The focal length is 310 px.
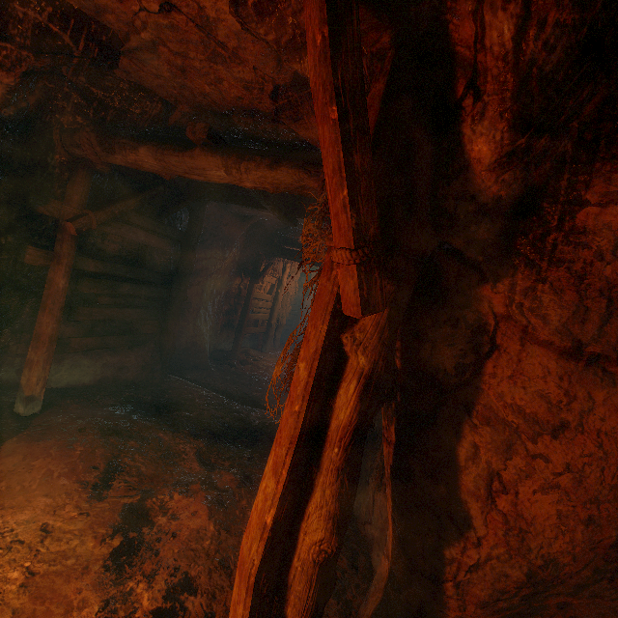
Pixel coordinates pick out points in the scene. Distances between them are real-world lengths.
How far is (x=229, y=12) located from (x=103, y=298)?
4745mm

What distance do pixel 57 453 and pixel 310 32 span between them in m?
4.83

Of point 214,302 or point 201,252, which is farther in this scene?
point 214,302

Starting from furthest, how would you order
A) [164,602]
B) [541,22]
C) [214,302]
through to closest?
1. [214,302]
2. [164,602]
3. [541,22]

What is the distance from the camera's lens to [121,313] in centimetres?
579

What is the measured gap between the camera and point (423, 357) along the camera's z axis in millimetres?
2045

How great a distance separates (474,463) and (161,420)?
4.84 metres

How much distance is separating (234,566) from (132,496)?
4.49 ft

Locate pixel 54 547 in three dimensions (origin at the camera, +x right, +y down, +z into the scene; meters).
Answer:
(-2.24, 2.10, 2.72)

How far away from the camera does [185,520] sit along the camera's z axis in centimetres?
321

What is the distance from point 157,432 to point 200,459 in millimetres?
825

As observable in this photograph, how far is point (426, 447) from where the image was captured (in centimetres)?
208

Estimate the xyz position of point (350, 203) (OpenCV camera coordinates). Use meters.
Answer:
(0.19, -0.48, 1.39)

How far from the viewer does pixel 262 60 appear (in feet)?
8.73

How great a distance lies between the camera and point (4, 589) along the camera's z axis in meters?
2.35

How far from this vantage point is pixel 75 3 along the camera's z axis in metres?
2.65

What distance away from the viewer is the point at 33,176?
405 centimetres

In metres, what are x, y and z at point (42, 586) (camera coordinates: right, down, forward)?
(-2.09, 2.17, 2.42)

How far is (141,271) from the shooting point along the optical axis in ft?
19.6

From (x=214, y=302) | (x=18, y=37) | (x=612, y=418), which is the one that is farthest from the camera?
(x=214, y=302)

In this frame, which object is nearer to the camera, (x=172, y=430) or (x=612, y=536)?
(x=612, y=536)

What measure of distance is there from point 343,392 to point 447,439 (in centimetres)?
89

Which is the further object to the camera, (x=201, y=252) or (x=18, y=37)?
(x=201, y=252)
